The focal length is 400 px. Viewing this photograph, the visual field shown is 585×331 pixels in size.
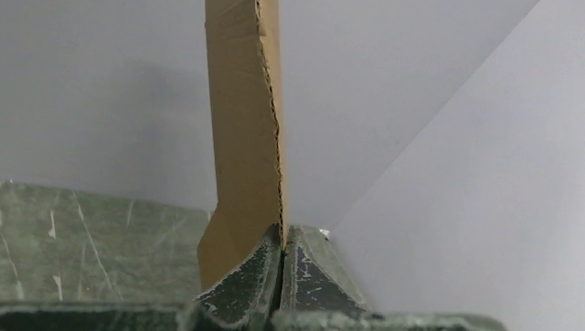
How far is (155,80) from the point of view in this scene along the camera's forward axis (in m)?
0.55

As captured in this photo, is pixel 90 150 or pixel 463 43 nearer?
pixel 90 150

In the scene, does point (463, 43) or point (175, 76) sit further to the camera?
point (463, 43)

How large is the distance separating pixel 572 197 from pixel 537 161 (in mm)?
89

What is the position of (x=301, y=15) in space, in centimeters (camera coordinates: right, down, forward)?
(1.3, -21.7, 58.2)

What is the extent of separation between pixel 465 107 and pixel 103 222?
73.4 centimetres

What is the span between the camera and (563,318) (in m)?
0.64

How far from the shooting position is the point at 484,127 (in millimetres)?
807

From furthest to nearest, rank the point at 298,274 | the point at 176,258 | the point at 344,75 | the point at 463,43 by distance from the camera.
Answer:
the point at 463,43 > the point at 344,75 > the point at 176,258 > the point at 298,274

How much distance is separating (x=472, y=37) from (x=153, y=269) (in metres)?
0.71

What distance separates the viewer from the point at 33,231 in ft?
1.64

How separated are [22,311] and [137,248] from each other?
595 mm

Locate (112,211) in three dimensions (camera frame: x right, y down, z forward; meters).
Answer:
(-0.275, 0.072, 0.609)

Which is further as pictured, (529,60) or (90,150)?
(529,60)

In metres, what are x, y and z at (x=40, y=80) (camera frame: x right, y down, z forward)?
(-0.302, -0.102, 0.485)

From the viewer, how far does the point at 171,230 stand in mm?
655

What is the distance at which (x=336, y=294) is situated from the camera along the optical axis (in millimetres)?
83

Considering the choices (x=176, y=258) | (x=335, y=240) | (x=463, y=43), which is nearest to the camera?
(x=176, y=258)

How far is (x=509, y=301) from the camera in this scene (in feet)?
2.30

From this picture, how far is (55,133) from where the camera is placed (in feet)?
1.75

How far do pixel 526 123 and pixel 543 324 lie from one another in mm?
370

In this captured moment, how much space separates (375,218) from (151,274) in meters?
0.56

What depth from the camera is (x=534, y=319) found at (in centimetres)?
66.6
